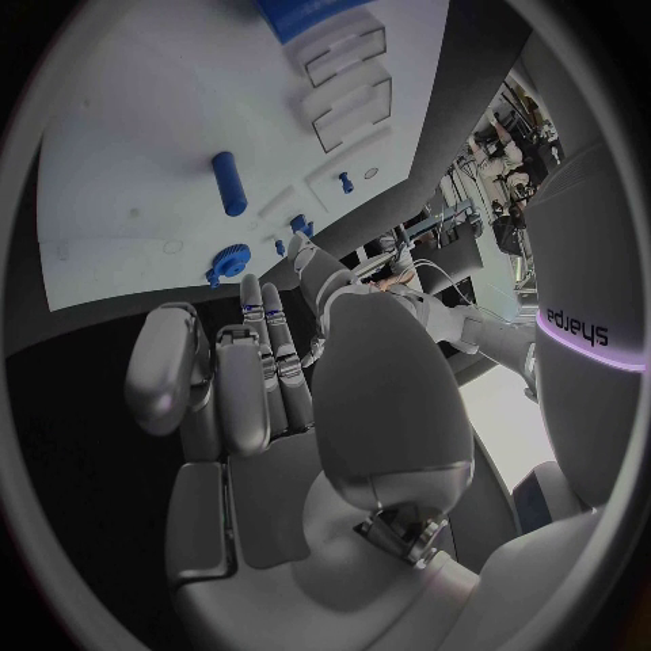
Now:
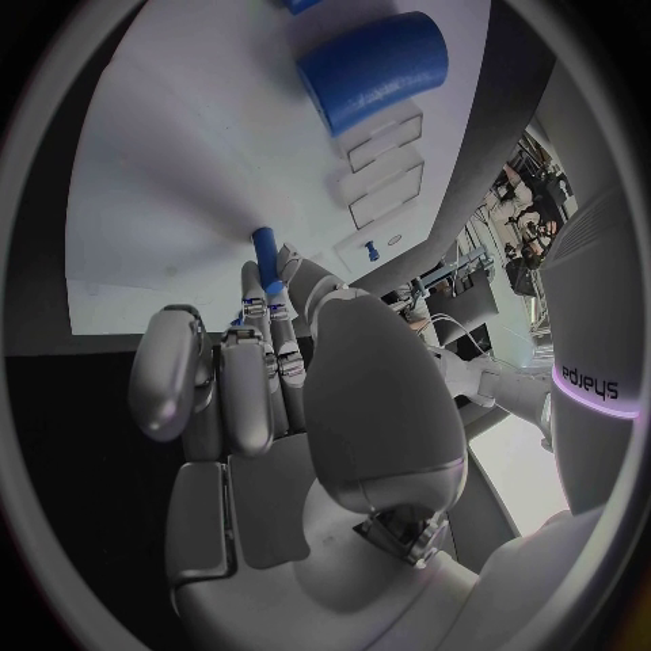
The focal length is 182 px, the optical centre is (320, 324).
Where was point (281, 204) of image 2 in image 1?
[241, 128]
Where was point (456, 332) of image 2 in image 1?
[441, 283]
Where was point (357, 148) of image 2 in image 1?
[315, 61]
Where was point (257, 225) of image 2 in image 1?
[215, 150]
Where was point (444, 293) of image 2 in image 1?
[429, 245]
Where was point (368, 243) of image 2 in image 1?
[341, 174]
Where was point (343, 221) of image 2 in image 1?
[311, 148]
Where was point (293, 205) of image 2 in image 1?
[254, 129]
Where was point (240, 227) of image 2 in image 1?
[199, 155]
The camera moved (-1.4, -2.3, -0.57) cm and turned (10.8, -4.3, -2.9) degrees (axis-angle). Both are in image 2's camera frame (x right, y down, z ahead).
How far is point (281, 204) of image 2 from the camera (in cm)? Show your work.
Same point in image 1: (241, 128)
Lens distortion: too large to triangulate
Depth by eye ≈ 12.4 cm
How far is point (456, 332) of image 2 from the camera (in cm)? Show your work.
Same point in image 1: (441, 283)
Lens distortion: too large to triangulate
Depth by eye ≈ 122.1 cm
